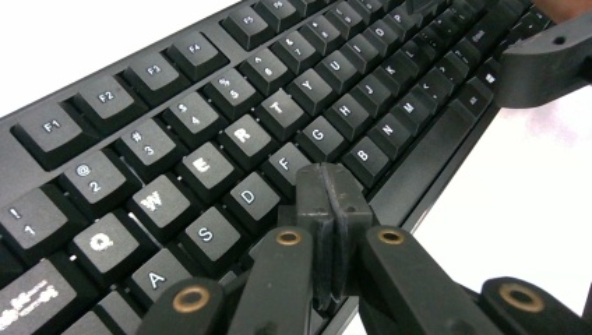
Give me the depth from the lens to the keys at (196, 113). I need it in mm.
108
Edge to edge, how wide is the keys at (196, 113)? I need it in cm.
1.6
